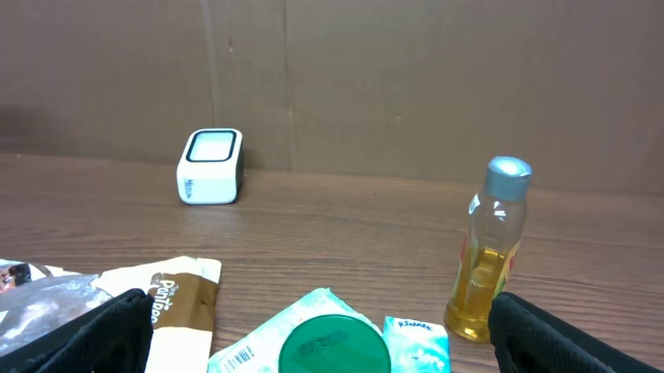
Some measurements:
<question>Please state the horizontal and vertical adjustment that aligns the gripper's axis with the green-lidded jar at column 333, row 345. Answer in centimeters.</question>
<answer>right: 0.2, down: 9.0</answer>
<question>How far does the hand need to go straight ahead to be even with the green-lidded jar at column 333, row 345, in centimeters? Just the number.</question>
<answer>6.3</answer>
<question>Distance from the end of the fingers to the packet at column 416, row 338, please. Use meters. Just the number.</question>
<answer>0.210</answer>
